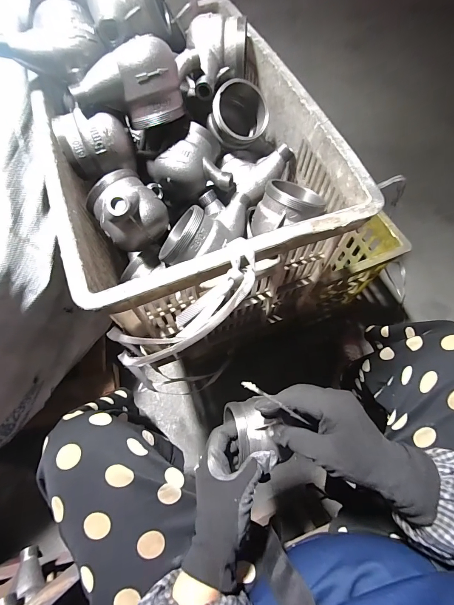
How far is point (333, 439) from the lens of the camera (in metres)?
0.279

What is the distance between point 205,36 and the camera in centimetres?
39.6

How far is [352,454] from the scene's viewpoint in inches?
10.56

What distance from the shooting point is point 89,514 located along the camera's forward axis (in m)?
0.308

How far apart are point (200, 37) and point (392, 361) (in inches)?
21.80

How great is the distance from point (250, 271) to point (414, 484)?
0.784 ft

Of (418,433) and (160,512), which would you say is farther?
(418,433)

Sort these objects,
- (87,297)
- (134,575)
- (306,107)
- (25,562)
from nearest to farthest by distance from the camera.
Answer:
(87,297), (134,575), (306,107), (25,562)

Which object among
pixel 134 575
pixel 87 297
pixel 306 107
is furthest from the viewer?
pixel 306 107

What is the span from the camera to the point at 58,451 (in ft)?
1.069

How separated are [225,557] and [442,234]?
1129 millimetres

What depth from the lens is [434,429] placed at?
369 millimetres

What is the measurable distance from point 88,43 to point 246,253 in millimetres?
334

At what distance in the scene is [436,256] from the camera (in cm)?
99.0

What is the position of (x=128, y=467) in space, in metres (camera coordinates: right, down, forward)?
(-0.109, 0.182, 0.329)

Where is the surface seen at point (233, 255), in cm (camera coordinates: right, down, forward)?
(0.6, -4.4, 27.8)

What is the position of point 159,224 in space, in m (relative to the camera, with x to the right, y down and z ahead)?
(-0.086, -0.099, 0.379)

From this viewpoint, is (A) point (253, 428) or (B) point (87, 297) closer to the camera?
(B) point (87, 297)

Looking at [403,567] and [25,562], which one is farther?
[25,562]

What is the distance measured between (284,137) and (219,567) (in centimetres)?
52.3

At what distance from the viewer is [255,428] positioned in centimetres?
35.4

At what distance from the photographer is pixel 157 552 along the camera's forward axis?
0.308 m

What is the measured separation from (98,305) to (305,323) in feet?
2.224
